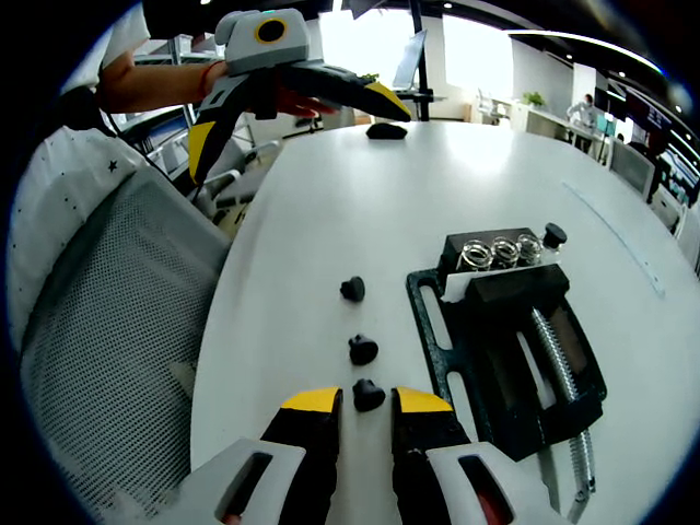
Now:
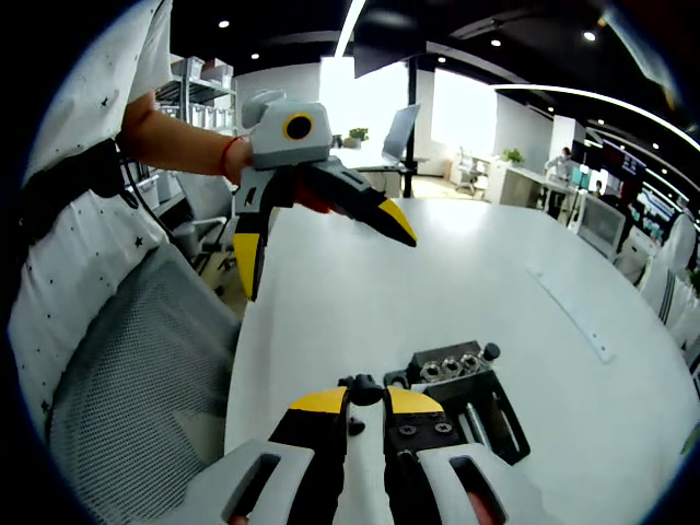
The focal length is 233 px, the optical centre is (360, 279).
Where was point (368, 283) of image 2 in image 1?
[383, 186]
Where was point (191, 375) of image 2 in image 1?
[169, 303]
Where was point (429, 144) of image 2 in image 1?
[445, 87]
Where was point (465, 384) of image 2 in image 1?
[525, 279]
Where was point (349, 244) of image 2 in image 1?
[361, 156]
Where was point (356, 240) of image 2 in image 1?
[369, 153]
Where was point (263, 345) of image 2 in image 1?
[254, 259]
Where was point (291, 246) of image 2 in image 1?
[297, 167]
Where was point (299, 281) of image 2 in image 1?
[303, 192]
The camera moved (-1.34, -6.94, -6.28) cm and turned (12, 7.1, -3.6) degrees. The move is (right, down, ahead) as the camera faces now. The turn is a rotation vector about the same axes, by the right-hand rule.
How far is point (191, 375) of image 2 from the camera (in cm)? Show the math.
Same point in image 1: (169, 303)
Lens distortion: too large to triangulate
Depth ≈ 20.3 cm
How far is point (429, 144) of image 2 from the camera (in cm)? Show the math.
Same point in image 1: (445, 87)
Lens distortion: too large to triangulate
Depth ≈ 398.4 cm
